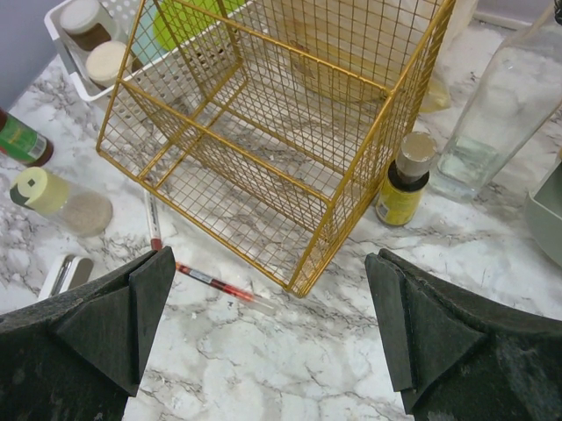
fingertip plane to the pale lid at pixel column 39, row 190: 0.18 m
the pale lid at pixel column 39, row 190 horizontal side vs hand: left
